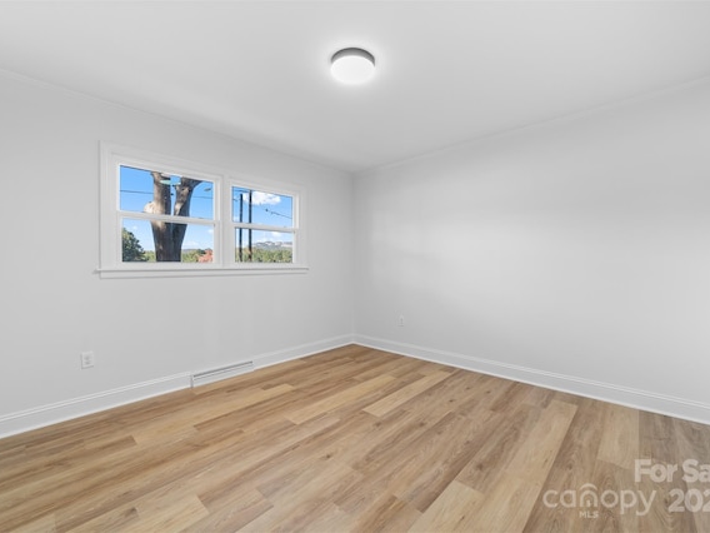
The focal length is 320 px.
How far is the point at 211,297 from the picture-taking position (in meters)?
3.36

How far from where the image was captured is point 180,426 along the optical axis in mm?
2392

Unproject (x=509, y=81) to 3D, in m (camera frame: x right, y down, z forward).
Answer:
(1.17, -1.40, 2.39)

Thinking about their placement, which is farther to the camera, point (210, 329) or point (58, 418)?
point (210, 329)

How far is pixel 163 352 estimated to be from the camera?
3014 mm

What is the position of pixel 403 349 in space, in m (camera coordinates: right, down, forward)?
(0.64, 1.10, 4.22)

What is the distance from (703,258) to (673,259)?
162 mm

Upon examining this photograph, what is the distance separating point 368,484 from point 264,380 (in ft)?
6.09

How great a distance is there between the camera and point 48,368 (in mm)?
2466

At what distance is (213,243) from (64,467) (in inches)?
82.4

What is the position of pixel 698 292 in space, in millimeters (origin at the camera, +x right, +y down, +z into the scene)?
(2585, 192, 2332)

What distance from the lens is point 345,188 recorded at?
4787 millimetres

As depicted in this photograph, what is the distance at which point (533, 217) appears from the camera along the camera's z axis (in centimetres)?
313

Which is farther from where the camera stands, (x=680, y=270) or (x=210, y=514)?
(x=680, y=270)

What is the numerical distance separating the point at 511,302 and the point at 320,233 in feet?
8.38

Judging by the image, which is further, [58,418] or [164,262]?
[164,262]

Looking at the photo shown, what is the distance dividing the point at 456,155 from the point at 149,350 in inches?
148

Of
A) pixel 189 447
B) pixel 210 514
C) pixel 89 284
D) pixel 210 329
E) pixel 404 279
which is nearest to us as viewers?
pixel 210 514

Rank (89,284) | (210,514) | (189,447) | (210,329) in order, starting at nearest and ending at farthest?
(210,514)
(189,447)
(89,284)
(210,329)

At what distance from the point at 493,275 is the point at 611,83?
1865 mm

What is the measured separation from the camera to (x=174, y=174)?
3153 mm

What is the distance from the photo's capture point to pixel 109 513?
1.56 meters

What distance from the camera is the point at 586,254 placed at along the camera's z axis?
280 cm
